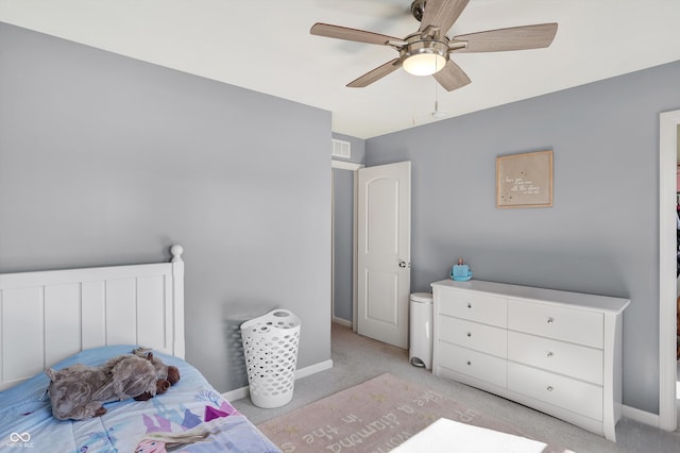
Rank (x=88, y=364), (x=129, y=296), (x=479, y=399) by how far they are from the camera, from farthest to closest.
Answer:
1. (x=479, y=399)
2. (x=129, y=296)
3. (x=88, y=364)

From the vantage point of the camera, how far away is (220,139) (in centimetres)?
273

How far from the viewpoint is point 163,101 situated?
8.09 ft

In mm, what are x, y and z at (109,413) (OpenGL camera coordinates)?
(-1017, -825, -1555)

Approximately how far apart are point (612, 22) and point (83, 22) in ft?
9.45

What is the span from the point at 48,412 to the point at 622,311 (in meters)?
3.37

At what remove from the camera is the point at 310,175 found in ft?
10.8

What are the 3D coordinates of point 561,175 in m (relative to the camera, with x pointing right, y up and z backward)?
(1.83, 0.42, -2.91)

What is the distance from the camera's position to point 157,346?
2.35 m

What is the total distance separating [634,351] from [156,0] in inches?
148

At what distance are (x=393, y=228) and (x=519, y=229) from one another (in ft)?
4.42

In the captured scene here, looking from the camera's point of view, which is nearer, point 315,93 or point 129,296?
point 129,296

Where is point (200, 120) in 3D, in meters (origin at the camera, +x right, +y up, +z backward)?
(-1.04, 0.79, -2.62)

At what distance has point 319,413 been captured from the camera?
2.58 m

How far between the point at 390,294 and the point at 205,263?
88.6 inches

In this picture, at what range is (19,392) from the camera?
173 cm

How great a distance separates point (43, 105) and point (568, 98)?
3691 millimetres

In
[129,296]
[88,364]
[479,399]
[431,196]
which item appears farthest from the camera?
[431,196]

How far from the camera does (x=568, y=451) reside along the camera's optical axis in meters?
2.14

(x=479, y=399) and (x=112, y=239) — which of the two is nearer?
(x=112, y=239)

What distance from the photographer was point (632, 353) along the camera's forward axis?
8.40 ft

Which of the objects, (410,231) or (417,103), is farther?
(410,231)

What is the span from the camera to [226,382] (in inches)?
109
